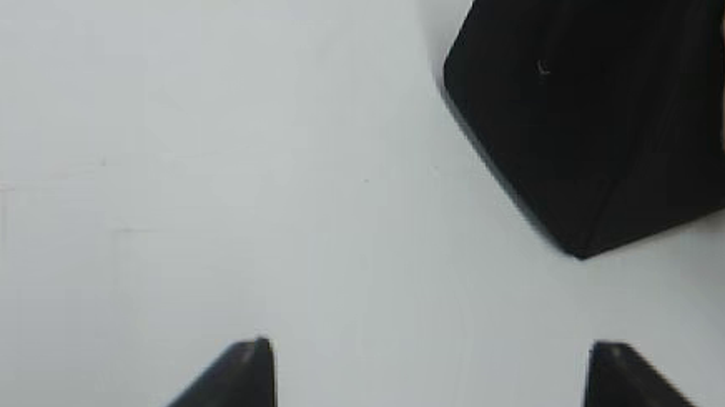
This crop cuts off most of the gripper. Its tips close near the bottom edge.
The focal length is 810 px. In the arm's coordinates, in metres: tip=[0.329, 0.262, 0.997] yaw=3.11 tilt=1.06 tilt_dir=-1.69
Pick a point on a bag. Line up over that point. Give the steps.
Bag: at (664, 57)
Going straight down, the gripper lands: below the image
Error right in the image: about 0.119 m
Error up in the image: about 0.215 m
Image right, in the arm's axes = (cos(yaw), sin(yaw)) = (cos(3.11), sin(3.11)) = (-1.000, 0.032)
Image up, in the arm's axes = (-sin(yaw), cos(yaw)) = (-0.032, -1.000)
Move = error right * image right + error up * image up = 0.119 * (-1.000, 0.032) + 0.215 * (-0.032, -1.000) = (-0.126, -0.211) m
Goal = tip + move = (0.329, 0.262) + (-0.126, -0.211) = (0.203, 0.051) m
Distance to move = sqrt((-0.126)^2 + (-0.211)^2) = 0.246 m
Lined up to begin with (within 0.02 m)? 0.246 >= 0.02, so no
